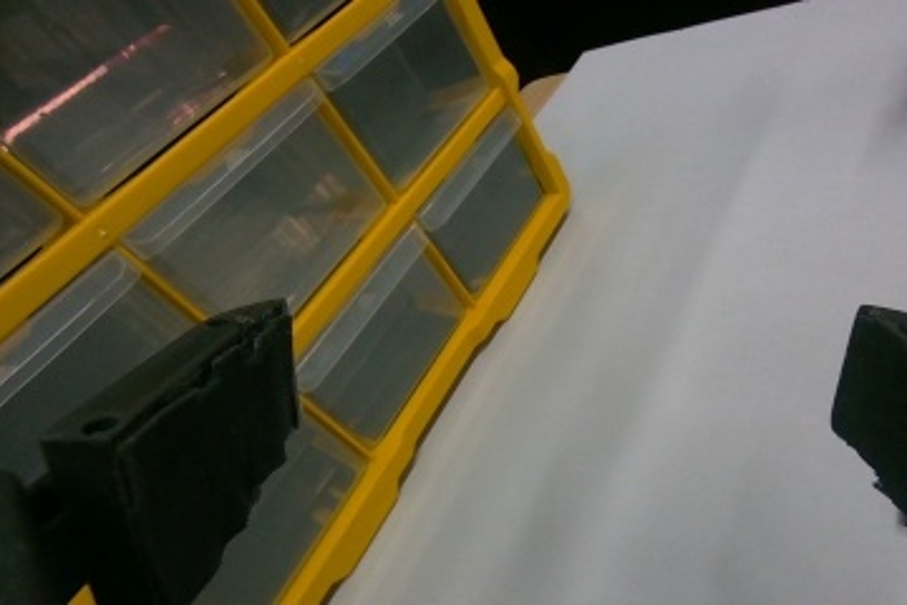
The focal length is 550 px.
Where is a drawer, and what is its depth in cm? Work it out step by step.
Position in the image: (253, 233)
Opposite edges: (187, 293), (347, 154)
Apparent size = sqrt((347 - 187)^2 + (293 - 154)^2) = 212 px
Real size ≈ 10.8 cm
Depth = focal length * real size / apparent size = 550 * 10.8 / 212 = 28.0 cm
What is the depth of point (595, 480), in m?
0.281
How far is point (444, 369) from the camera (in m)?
0.356
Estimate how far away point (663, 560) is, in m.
0.240
